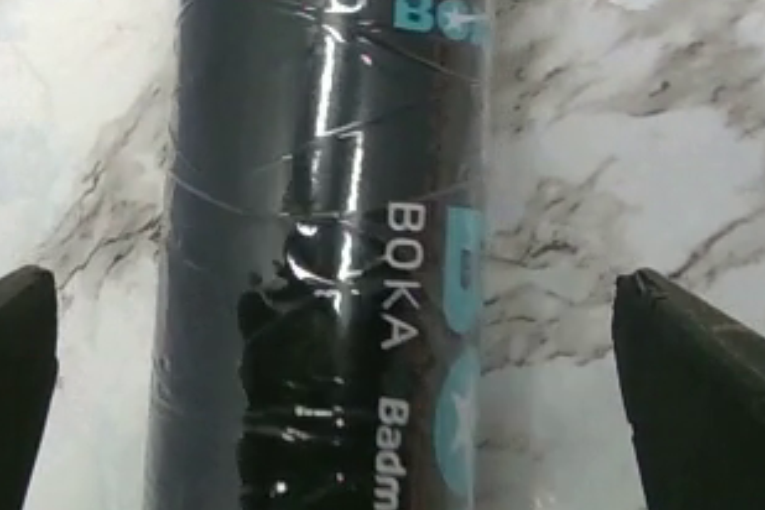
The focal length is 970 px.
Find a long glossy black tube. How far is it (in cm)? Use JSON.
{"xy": [323, 137], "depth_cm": 17.0}
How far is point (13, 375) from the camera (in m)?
0.131
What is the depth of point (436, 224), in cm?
17.4
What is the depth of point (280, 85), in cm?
17.3
